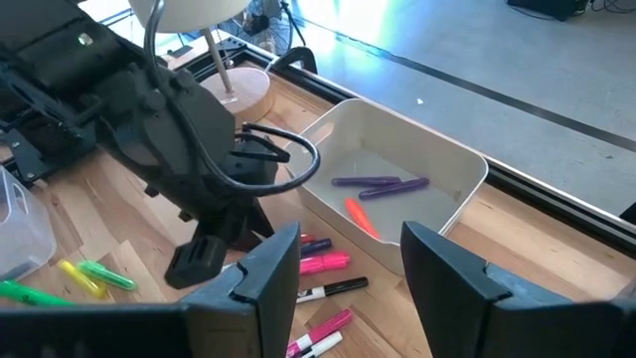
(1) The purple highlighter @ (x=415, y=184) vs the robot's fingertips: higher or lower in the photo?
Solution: The purple highlighter @ (x=415, y=184) is higher in the photo.
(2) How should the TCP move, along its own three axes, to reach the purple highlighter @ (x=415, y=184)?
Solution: It's 4.1 inches to the right, 3.6 inches down and 11.1 inches forward in the gripper's frame.
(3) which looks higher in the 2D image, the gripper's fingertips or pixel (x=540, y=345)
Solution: The gripper's fingertips are higher in the 2D image.
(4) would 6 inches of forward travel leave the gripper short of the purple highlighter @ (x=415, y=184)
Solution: yes
